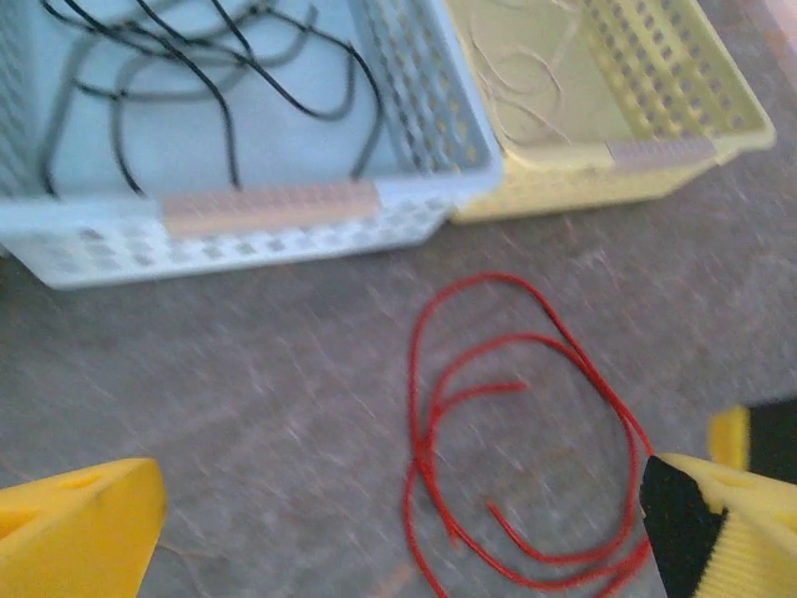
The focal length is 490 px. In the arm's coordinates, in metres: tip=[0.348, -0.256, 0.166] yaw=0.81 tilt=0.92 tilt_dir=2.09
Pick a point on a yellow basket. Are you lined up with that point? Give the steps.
Yellow basket: at (656, 106)
Where the gripper would land if lowered straight down: (289, 502)
Offset right in the image ≈ 0.247 m
Offset up in the image ≈ 0.274 m
Image right, in the arm's axes = (cos(yaw), sin(yaw)) = (cos(0.81), sin(0.81)) = (0.689, 0.724)
Image up, in the arm's axes = (-sin(yaw), cos(yaw)) = (-0.724, 0.689)
Move = offset right × image right + offset up × image up = 0.247 × (0.689, 0.724) + 0.274 × (-0.724, 0.689) = (-0.028, 0.368) m
Goal = tip + move = (0.348, -0.256) + (-0.028, 0.368) = (0.320, 0.112) m
Length of the move = √((-0.028)² + 0.368²) = 0.369 m
Lined up (within 0.02 m)? 0.369 ≥ 0.02, so no
